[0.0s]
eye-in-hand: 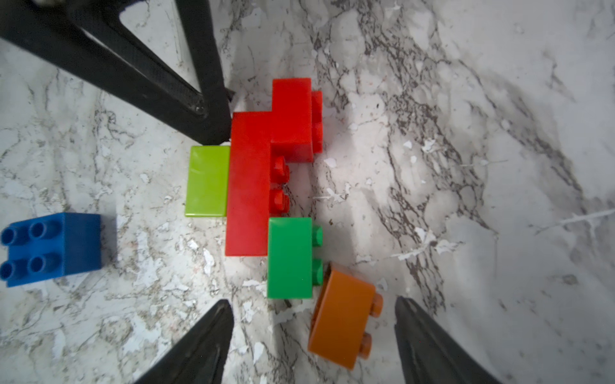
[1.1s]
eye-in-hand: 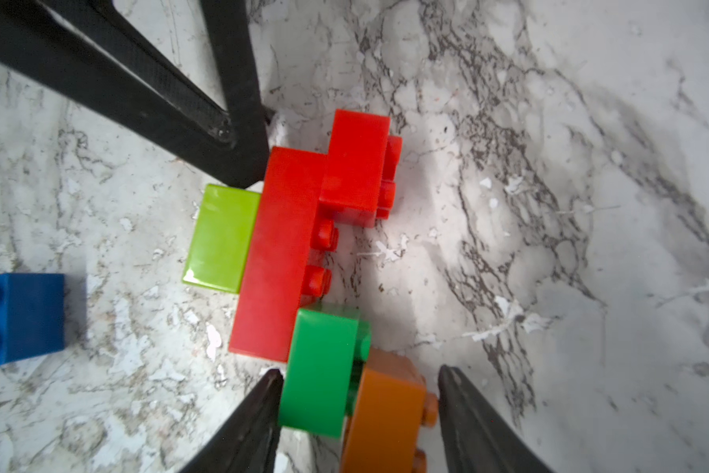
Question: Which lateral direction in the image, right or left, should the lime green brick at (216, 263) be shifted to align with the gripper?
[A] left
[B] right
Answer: [B] right

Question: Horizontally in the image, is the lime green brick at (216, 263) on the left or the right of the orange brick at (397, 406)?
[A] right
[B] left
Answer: [B] left

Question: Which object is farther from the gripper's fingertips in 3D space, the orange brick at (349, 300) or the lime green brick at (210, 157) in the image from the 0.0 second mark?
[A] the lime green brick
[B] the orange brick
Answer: [A] the lime green brick

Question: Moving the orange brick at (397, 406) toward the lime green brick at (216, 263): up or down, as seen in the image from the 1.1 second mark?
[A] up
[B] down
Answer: [A] up

